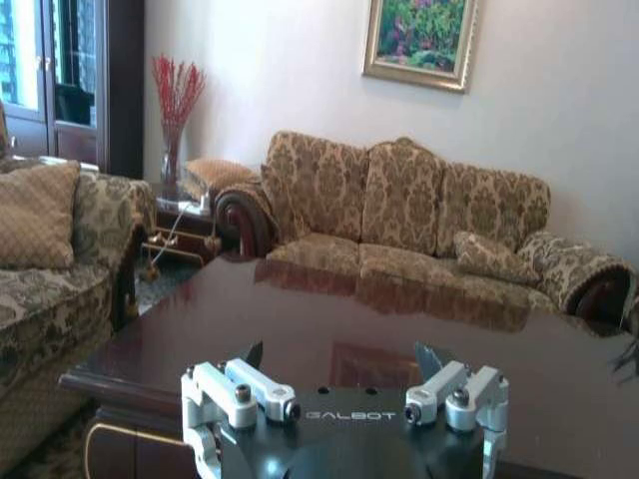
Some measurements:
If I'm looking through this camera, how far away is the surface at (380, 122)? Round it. 2.6 metres
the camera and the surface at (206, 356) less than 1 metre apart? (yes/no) yes
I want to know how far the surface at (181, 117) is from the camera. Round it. 2.5 metres
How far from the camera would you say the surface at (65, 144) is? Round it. 2.4 metres
